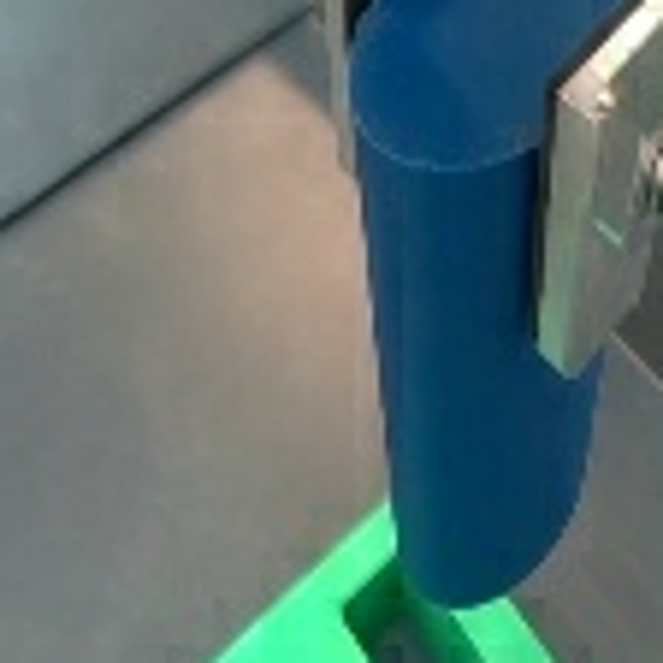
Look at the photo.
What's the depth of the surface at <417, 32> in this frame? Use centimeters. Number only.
12.8

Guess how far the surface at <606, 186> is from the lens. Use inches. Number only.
4.3

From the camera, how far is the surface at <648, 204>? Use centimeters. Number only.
11.4

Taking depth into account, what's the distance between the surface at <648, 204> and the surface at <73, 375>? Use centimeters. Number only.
40.3

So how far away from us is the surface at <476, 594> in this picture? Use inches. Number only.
7.4

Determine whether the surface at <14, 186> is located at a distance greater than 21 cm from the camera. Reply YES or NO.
YES.

